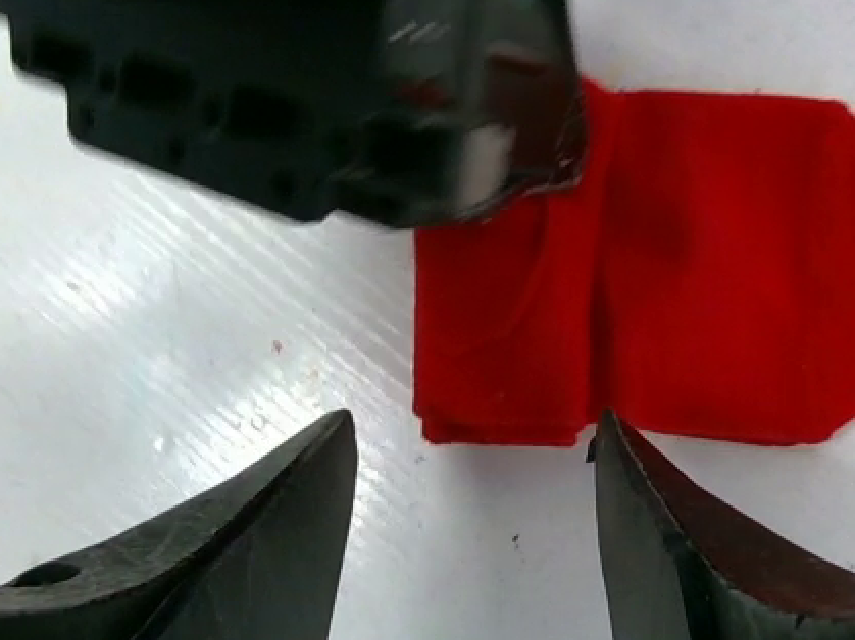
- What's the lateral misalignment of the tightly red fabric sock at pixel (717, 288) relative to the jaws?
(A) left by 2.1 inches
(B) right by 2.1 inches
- B
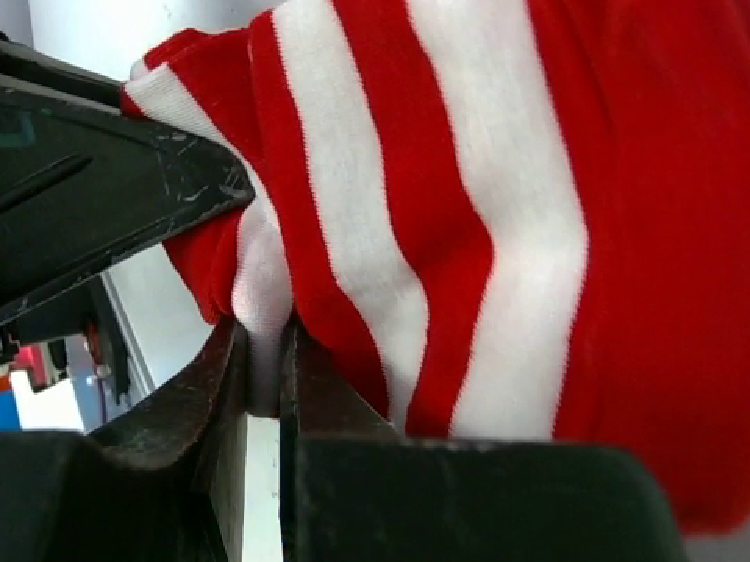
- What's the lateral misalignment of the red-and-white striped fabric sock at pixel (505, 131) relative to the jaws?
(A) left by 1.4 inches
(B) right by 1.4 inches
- B
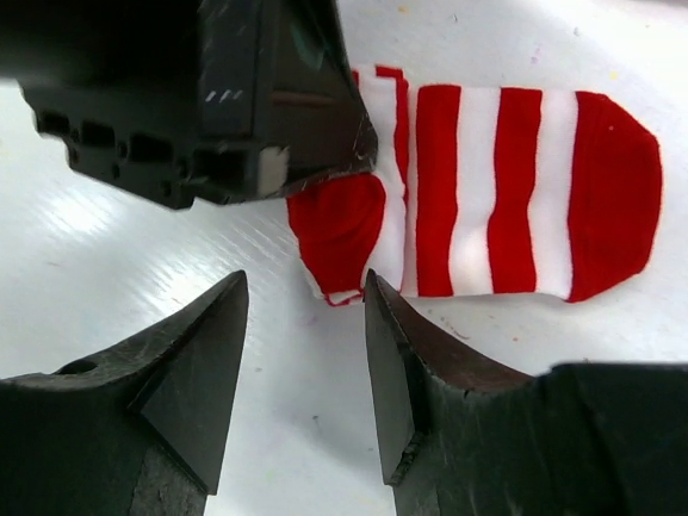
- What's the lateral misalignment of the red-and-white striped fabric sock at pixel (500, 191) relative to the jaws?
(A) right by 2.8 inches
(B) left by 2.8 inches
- A
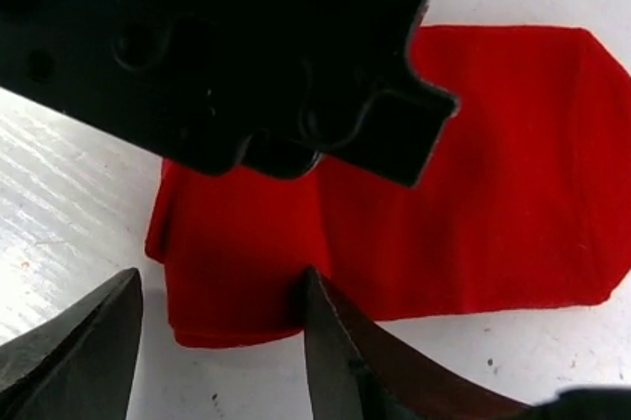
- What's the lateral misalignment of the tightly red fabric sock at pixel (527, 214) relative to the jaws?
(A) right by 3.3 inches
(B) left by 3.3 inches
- A
